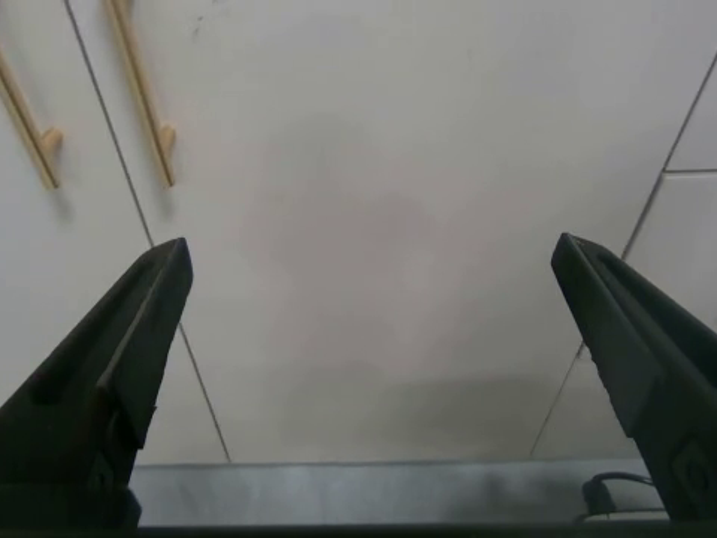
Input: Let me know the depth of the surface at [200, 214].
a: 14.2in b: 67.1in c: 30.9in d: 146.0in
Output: a
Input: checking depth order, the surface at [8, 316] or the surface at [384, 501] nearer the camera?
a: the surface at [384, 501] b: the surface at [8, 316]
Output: b
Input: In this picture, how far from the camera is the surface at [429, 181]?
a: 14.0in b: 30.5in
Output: a
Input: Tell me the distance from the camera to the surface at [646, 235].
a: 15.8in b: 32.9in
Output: a
